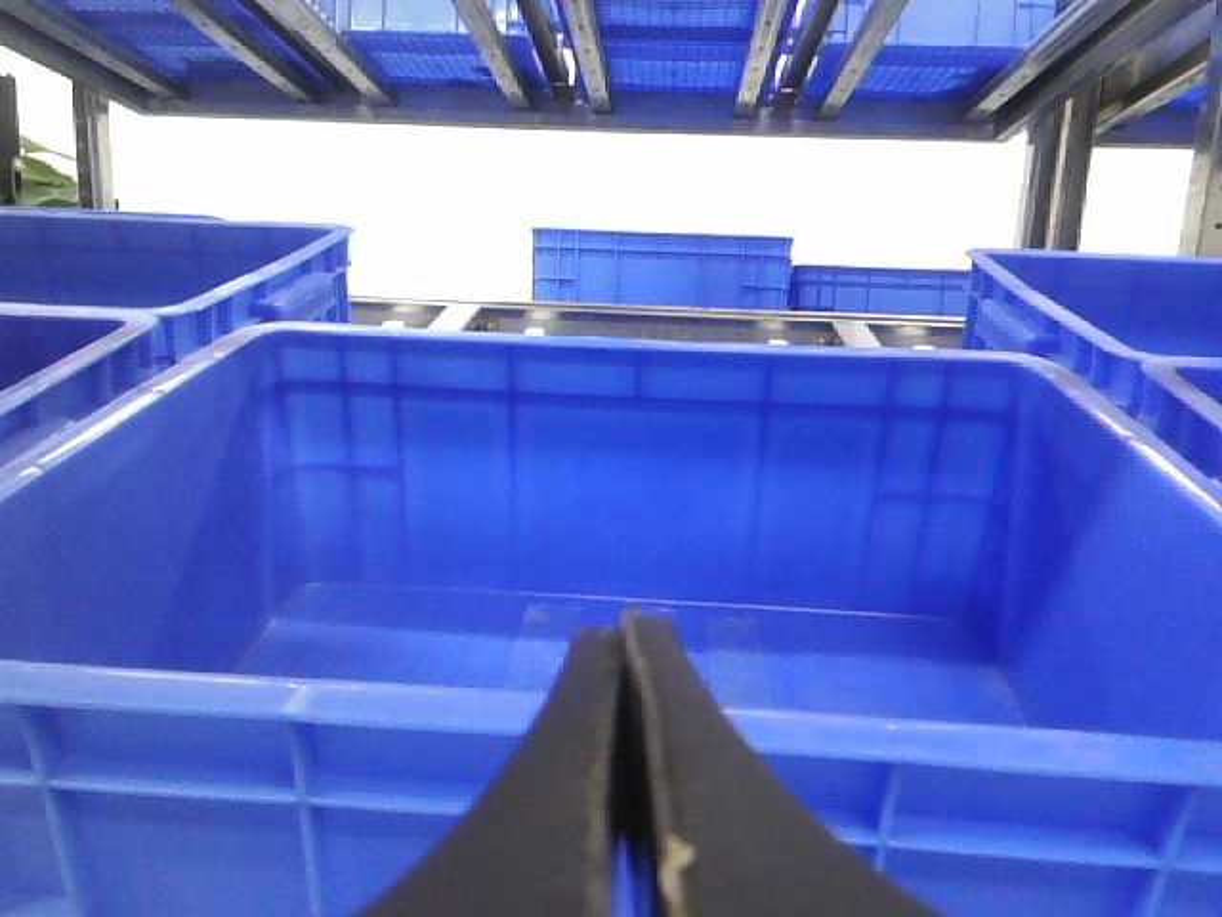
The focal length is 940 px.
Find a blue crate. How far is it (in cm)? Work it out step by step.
Position in the image: (583, 266)
Opposite edges: (536, 264), (789, 274)
Size in pixels = √((789 - 536)² + (274 - 264)²) = 253 px
True size ≈ 41.5 cm
Distance from the camera = focal length · true size / size in pixels = 940 · 41.5 / 253 = 154.2 cm
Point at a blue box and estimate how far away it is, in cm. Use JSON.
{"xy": [821, 287], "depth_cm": 185.7}
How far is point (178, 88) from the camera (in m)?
2.081
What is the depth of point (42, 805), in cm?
23.2
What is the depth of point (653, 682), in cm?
9.5
